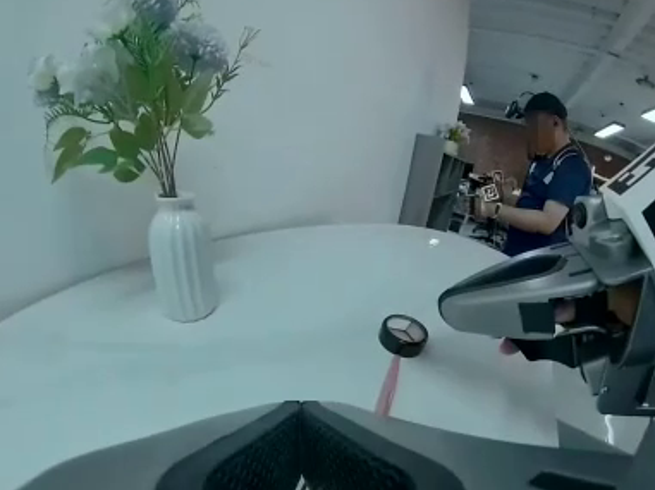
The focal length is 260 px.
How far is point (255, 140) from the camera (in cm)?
43.3
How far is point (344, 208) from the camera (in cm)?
76.1
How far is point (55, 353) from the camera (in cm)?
19.6
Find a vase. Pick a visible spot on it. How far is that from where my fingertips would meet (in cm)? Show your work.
Where the fingertips would meet: at (309, 395), depth ≈ 11.0 cm
Vase: at (179, 245), depth ≈ 21.7 cm
Ahead = object depth - fingertip depth = 21.7 - 11.0 = 10.7 cm
Right of the fingertips ≈ -10.6 cm
Down from the fingertips ≈ -8.1 cm
Distance = √(ahead² + right² + down²) = √(10.7² + (-10.6)² + (-8.1)²) = 17.1 cm
